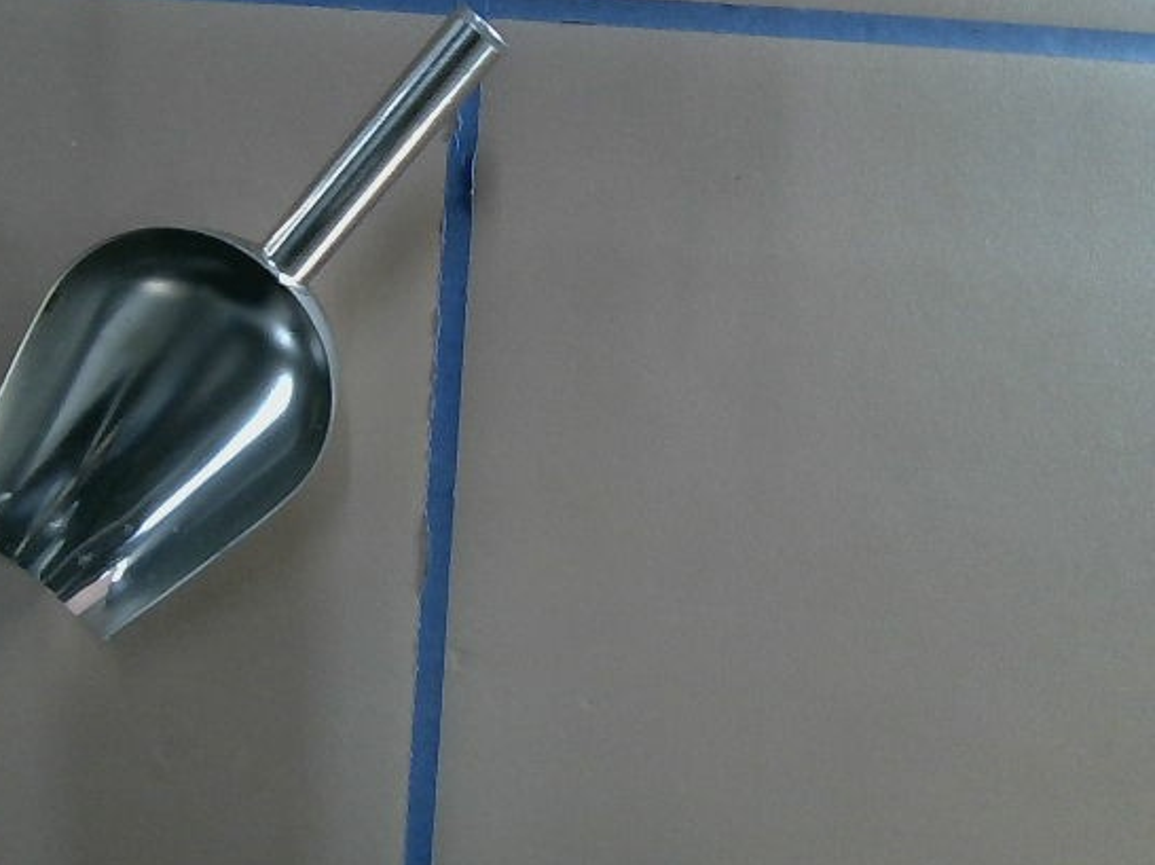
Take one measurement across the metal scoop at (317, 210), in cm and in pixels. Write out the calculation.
True size ≈ 22.8 cm
Endpoints: (29, 570), (474, 16)
Size in the image = √((474 - 29)² + (570 - 16)²) = 711 px
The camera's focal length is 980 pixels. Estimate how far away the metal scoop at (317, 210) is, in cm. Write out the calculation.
Distance = focal length · true size / size in the image = 980 · 22.8 / 711 = 31.4 cm
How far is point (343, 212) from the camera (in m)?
0.29
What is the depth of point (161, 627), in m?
0.35
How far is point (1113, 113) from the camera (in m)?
0.34
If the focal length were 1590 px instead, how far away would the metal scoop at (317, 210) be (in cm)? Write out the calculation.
Distance = focal length · true size / size in the image = 1590 · 22.8 / 711 = 51.0 cm
